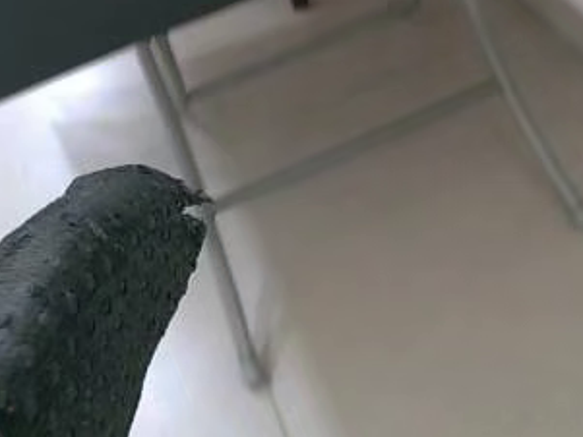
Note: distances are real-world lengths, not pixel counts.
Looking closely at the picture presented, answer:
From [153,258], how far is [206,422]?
86.3 cm

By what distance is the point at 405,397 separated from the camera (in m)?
0.881

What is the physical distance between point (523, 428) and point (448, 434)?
80 millimetres

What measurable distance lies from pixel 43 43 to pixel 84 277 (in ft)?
1.089

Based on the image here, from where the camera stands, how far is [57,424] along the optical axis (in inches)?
2.79

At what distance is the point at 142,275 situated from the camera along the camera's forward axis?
90 millimetres

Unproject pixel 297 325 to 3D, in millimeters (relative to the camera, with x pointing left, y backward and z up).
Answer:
(-9, -948, -124)

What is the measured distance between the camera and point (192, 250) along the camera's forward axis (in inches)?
4.20

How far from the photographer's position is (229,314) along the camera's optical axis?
94.5 centimetres

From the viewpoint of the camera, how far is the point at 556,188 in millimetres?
941

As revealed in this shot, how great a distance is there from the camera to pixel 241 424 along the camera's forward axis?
913mm

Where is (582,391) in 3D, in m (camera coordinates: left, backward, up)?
(-0.309, -0.834, -0.183)

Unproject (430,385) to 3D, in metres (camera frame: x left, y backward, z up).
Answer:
(-0.155, -0.878, -0.182)

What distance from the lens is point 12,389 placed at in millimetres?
64

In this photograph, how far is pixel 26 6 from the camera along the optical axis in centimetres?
36.6
